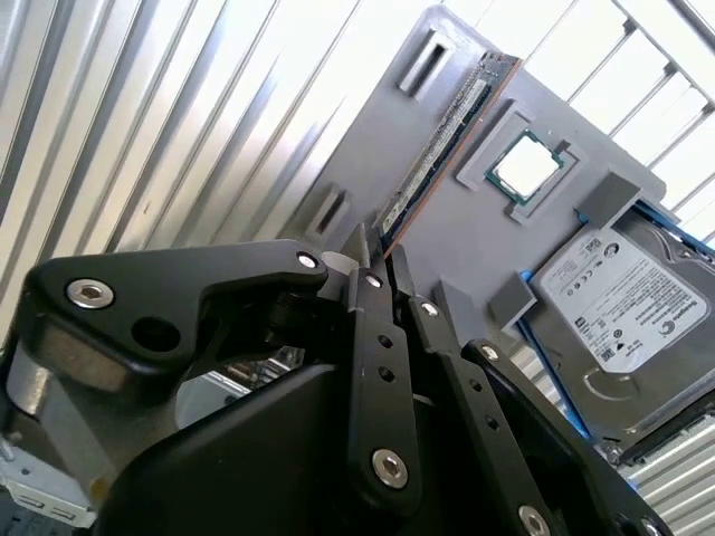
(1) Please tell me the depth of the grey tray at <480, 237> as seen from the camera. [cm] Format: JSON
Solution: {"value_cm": 31.9}
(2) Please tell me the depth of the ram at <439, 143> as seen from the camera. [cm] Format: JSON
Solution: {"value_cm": 14.2}
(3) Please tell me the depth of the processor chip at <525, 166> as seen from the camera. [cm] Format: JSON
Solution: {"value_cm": 28.3}
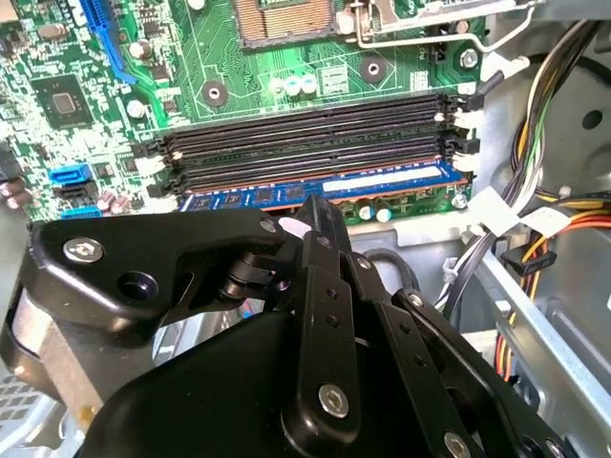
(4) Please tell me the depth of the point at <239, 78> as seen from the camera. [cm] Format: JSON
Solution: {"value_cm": 17.4}
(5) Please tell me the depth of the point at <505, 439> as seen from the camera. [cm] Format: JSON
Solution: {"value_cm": 7.8}
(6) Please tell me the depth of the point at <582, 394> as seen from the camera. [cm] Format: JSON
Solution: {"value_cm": 12.6}
